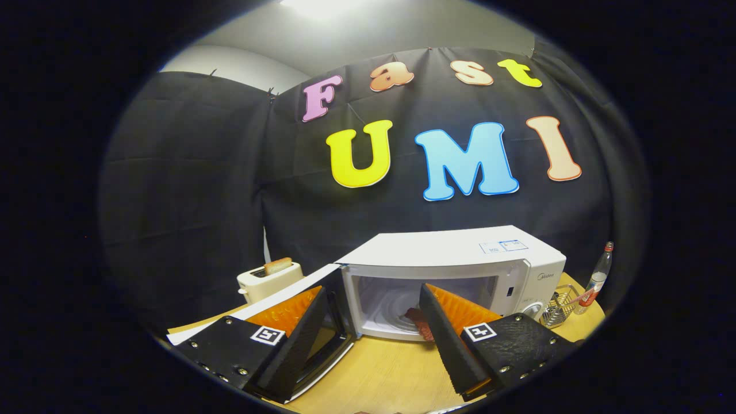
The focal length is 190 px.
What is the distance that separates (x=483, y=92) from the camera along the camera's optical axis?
498mm

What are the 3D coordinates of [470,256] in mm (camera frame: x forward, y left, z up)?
(249, -145, -72)

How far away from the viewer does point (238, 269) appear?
2.390ft

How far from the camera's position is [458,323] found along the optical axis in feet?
0.271

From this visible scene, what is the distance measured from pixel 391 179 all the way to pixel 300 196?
439mm

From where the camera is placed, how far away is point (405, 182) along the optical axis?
67.2 cm

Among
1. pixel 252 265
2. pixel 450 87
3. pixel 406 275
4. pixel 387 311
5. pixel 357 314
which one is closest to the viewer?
pixel 406 275

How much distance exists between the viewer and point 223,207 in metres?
0.693

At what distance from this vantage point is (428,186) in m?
0.637

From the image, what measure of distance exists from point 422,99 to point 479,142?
1.023 ft

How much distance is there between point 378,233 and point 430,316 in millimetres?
611

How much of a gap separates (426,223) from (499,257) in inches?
16.87

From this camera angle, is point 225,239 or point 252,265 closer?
point 225,239

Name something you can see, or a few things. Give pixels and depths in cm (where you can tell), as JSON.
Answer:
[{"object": "microwave", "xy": [454, 253], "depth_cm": 27.8}, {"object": "wooden table", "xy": [379, 374]}]

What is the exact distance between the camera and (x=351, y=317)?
12.29 inches

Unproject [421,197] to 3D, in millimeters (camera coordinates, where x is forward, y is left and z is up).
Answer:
(651, -172, 69)

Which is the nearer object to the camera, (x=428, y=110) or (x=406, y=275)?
(x=406, y=275)

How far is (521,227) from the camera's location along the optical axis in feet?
1.553
